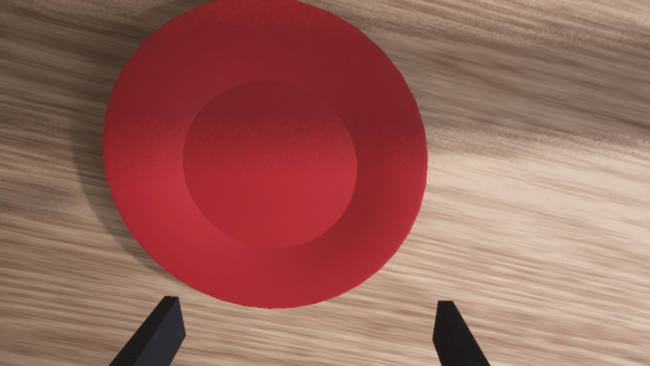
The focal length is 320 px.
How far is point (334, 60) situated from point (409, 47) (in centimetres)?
5.4

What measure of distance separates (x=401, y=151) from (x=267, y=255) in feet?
0.449

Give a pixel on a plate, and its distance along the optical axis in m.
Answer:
(265, 153), 0.240 m

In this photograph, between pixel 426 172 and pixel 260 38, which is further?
pixel 426 172

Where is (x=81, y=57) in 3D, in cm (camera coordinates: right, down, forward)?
(-16.8, -8.7, 22.2)

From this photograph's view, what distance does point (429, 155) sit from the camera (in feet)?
0.807

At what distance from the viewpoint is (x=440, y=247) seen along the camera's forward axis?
0.893 feet

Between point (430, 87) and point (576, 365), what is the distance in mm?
314

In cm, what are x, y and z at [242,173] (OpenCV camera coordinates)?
(-6.3, -0.7, 24.5)

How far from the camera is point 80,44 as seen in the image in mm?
219

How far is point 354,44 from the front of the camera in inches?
8.04

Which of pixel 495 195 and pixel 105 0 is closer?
pixel 105 0

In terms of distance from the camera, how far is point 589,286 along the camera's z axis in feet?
0.939

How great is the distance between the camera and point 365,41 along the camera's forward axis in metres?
0.202

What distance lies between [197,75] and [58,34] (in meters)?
0.098

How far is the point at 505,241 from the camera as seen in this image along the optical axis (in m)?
0.271

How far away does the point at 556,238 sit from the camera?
0.886ft

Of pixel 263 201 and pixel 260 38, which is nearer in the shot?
pixel 260 38
